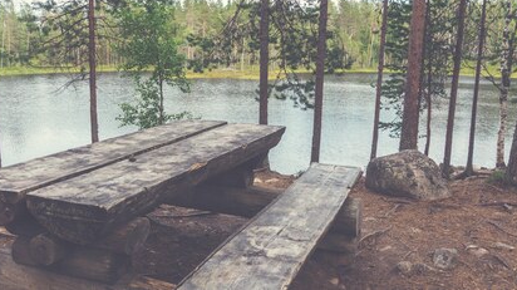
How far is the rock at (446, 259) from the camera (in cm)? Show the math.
Endpoints: (431, 256), (458, 256)
True span: about 29.0 cm
Apparent span = 458 - 431 = 27 px
Focal length: about 440 px
Distance from the camera = focal length * true span / apparent span = 440 * 29.0 / 27 = 472.6 cm
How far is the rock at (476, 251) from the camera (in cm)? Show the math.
Endpoints: (466, 246), (488, 254)
True span: about 26.9 cm
Apparent span = sqrt((488 - 466)^2 + (254 - 246)^2) = 23 px
Distance from the camera = focal length * true span / apparent span = 440 * 26.9 / 23 = 514.6 cm
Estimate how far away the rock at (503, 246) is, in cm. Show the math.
Endpoints: (492, 244), (515, 248)
True span: about 27.6 cm
Apparent span = sqrt((515 - 492)^2 + (248 - 244)^2) = 23 px
Distance from the camera = focal length * true span / apparent span = 440 * 27.6 / 23 = 528.0 cm
